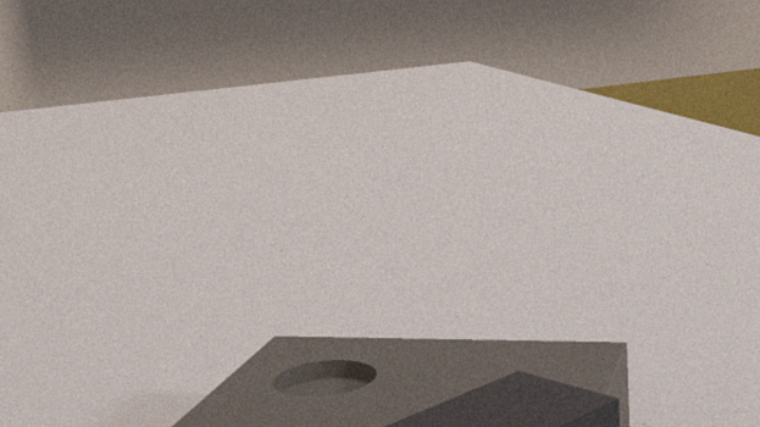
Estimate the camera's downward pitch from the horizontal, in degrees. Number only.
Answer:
13
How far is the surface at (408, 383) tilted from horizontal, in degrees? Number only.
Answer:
0
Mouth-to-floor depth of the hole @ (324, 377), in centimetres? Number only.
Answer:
0.5
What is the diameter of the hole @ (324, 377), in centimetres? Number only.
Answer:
2.8
